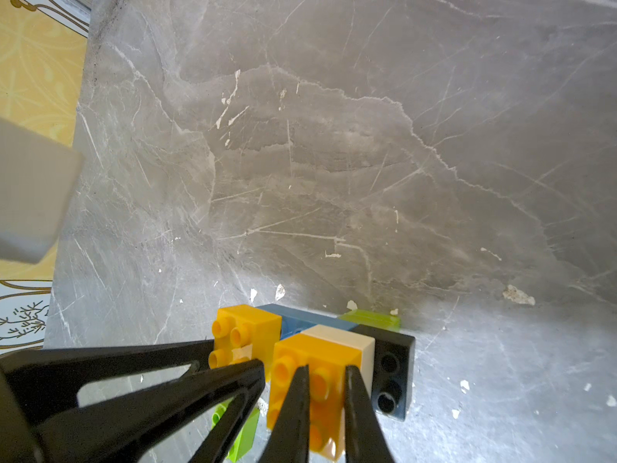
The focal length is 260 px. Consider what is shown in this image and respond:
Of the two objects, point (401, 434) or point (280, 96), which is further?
point (280, 96)

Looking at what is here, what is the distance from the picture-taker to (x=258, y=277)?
0.209 metres

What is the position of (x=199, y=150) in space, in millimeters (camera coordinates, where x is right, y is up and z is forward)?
(-103, 72, 254)

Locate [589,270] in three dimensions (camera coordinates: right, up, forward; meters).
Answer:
(0.136, -0.018, 0.116)

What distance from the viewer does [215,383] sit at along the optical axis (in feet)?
0.324

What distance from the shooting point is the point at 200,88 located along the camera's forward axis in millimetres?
260

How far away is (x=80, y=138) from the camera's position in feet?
1.216

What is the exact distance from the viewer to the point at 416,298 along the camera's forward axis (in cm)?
15.1

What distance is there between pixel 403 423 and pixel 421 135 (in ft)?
0.536

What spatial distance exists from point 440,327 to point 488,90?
5.11 inches

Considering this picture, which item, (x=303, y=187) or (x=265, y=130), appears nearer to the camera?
(x=303, y=187)

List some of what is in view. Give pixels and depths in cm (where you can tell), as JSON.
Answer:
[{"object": "green brick", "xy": [370, 319]}, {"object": "black brick", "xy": [389, 361], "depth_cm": 11.0}, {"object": "white brick", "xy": [344, 334], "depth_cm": 10.8}]

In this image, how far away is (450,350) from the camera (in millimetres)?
141

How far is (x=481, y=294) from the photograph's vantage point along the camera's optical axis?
0.445ft

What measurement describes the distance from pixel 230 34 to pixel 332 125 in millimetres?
146

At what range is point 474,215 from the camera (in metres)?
0.140

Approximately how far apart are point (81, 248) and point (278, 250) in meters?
0.305

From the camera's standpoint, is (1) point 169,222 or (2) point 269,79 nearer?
(2) point 269,79
